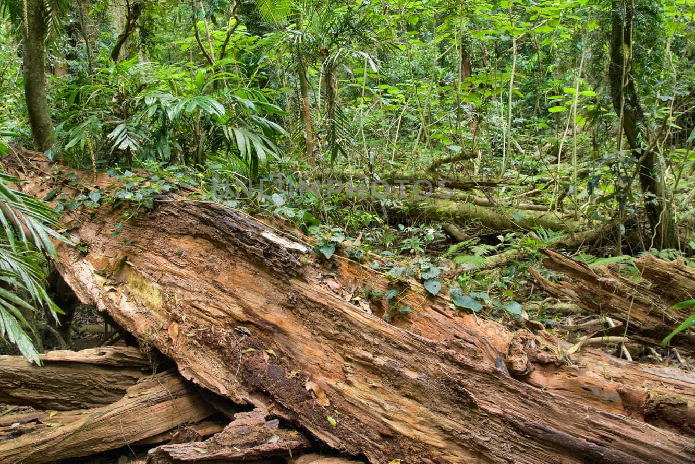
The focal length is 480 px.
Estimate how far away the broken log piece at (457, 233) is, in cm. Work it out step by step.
Edge pixels: (442, 223), (466, 240)
True span ≈ 34.1 cm
Span in the image = √((466 − 442)² + (240 − 223)²) = 29 px
Depth = focal length × true span / span in the image = 480 × 34.1 / 29 = 564.4 cm
